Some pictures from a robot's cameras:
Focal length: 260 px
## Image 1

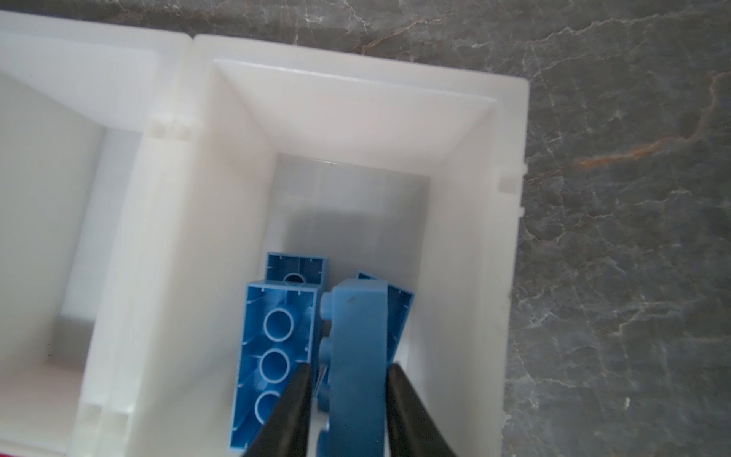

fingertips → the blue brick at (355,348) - 2 centimeters
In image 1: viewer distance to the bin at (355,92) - 10 centimeters
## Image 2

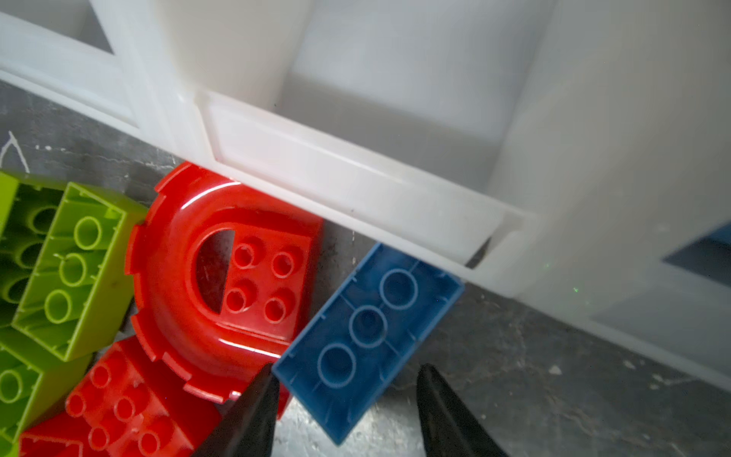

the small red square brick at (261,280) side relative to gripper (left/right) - left
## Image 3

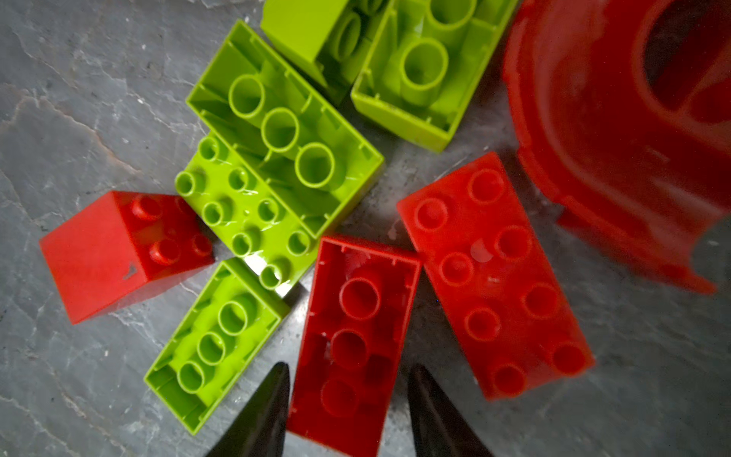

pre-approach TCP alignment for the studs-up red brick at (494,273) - 4 centimeters to the right / 4 centimeters up
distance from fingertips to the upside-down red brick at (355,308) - 3 centimeters
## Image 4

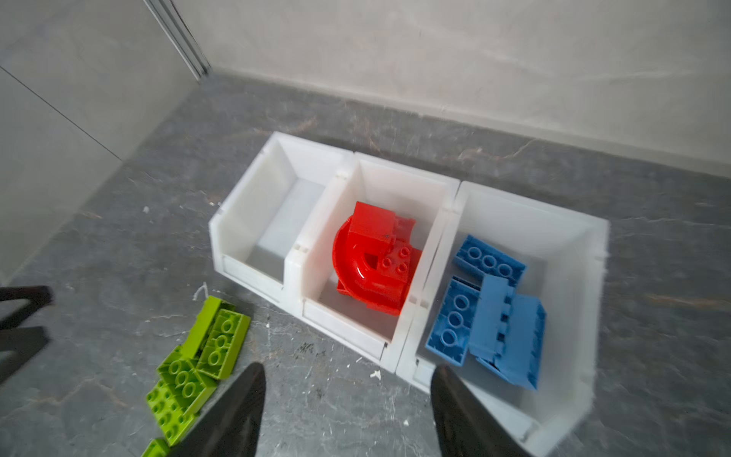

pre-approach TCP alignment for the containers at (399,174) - 6 centimeters to the right / 1 centimeter up
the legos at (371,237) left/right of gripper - right
